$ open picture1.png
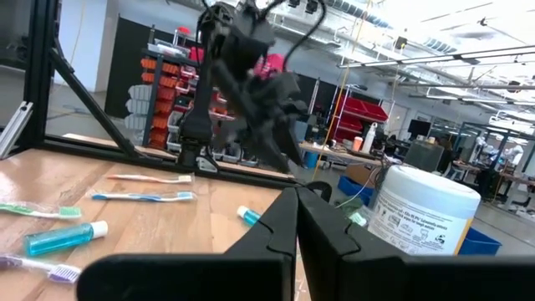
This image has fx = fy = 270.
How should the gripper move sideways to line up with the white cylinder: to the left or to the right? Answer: right
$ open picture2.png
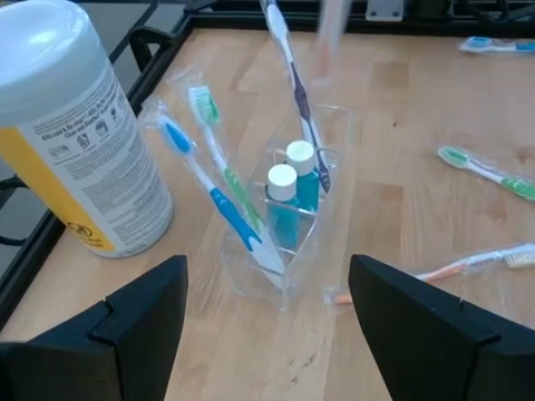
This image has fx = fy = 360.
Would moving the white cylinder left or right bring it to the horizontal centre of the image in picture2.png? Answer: right
